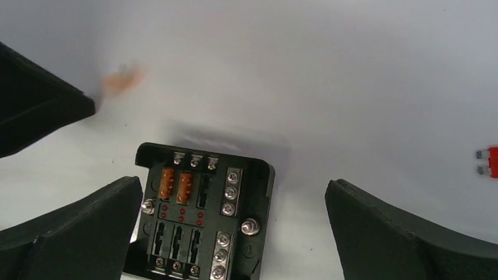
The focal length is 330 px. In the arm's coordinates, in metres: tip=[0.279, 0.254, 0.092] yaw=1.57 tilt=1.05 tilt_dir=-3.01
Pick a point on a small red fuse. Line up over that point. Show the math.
Small red fuse: pixel (490, 152)
Where the gripper would land: (252, 188)
Gap right in the picture ~ 0.143 m
Gap up in the picture ~ 0.020 m
Picture right, in the arm's axes = (cos(yaw), sin(yaw)) = (cos(1.57), sin(1.57)) = (0.001, 1.000)
Picture up, in the arm's axes = (-sin(yaw), cos(yaw)) = (-1.000, 0.001)
Move = gap right * picture right + gap up * picture up = 0.143 * (0.001, 1.000) + 0.020 * (-1.000, 0.001) = (-0.020, 0.143) m
Goal = tip + move = (0.279, 0.254) + (-0.020, 0.143) = (0.259, 0.397) m
Length of the move = sqrt((-0.020)**2 + 0.143**2) = 0.144 m
Already lined up (within 0.02 m)? 0.144 >= 0.02, so no
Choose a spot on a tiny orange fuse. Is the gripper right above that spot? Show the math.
Tiny orange fuse: pixel (184, 183)
Where the gripper would land: (252, 188)
Gap right in the picture ~ -0.040 m
Gap up in the picture ~ 0.003 m
Picture right, in the arm's axes = (cos(yaw), sin(yaw)) = (cos(1.57), sin(1.57)) = (0.001, 1.000)
Picture up, in the arm's axes = (-sin(yaw), cos(yaw)) = (-1.000, 0.001)
Move = gap right * picture right + gap up * picture up = -0.040 * (0.001, 1.000) + 0.003 * (-1.000, 0.001) = (-0.003, -0.040) m
Goal = tip + move = (0.279, 0.254) + (-0.003, -0.040) = (0.276, 0.214) m
Length of the move = sqrt((-0.003)**2 + (-0.040)**2) = 0.040 m
Lined up (within 0.02 m)? 0.040 >= 0.02, so no
